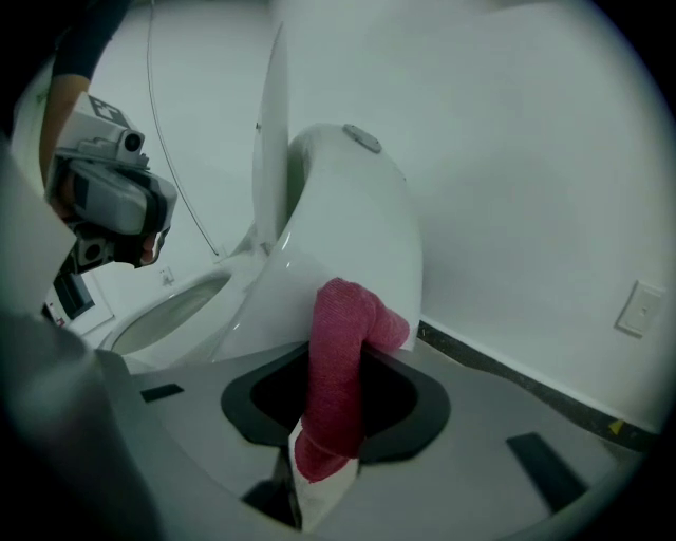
<question>please estimate depth for pixel (333,393)
Give it in cm.</question>
<answer>about 7.7 centimetres</answer>
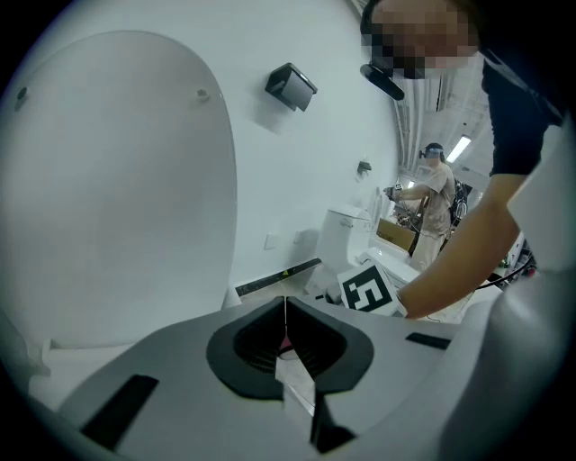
<question>please estimate depth for pixel (203,138)
Give it in cm.</question>
<answer>about 11.8 centimetres</answer>
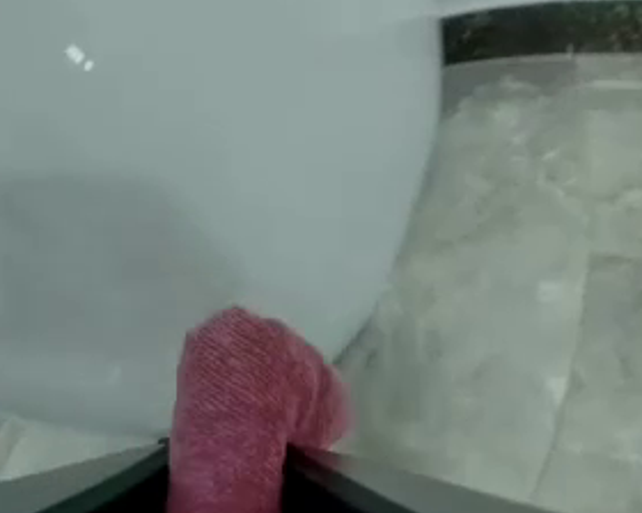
<question>please estimate depth for pixel (221,456)
Give it in cm.</question>
<answer>about 7.9 centimetres</answer>
